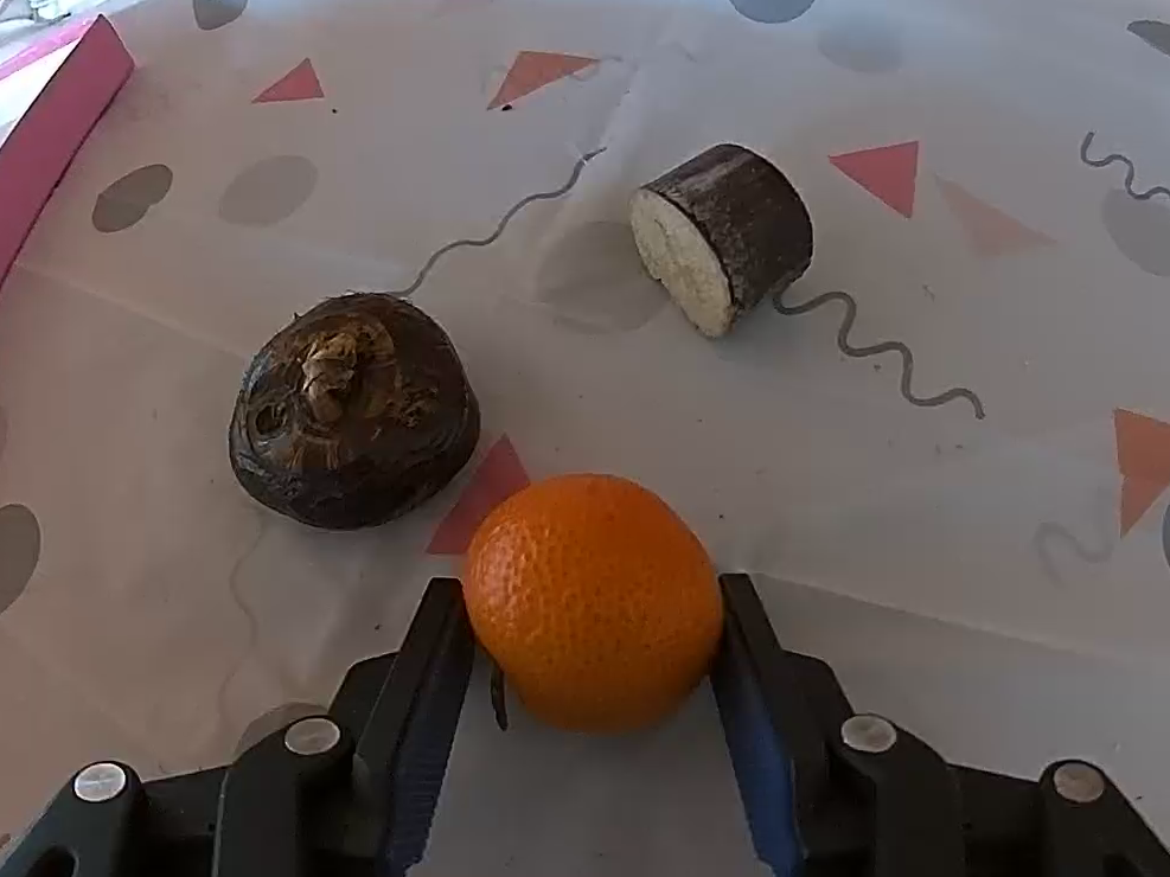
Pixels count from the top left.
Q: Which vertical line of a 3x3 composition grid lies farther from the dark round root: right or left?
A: right
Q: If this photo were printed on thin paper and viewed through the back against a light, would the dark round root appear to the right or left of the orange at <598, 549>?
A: right
